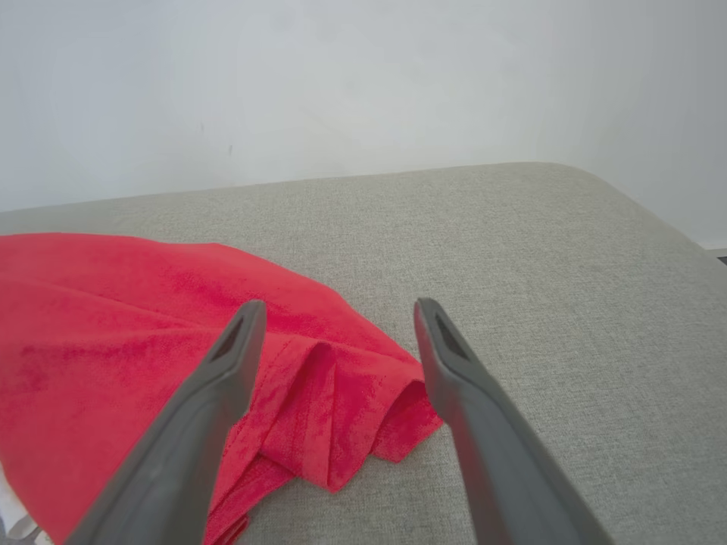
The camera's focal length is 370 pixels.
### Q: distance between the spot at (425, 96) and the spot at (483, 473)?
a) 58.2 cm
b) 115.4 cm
a) 58.2 cm

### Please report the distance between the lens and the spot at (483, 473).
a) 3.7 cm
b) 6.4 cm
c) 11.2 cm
b) 6.4 cm

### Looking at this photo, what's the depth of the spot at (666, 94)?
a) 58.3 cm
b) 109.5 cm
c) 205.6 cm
a) 58.3 cm

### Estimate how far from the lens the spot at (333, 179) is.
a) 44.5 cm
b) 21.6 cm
a) 44.5 cm

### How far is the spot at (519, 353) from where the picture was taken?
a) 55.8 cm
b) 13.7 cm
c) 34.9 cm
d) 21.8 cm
d) 21.8 cm

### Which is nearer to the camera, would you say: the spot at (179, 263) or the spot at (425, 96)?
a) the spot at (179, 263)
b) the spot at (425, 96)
a) the spot at (179, 263)

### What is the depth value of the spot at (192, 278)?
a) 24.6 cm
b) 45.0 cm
a) 24.6 cm

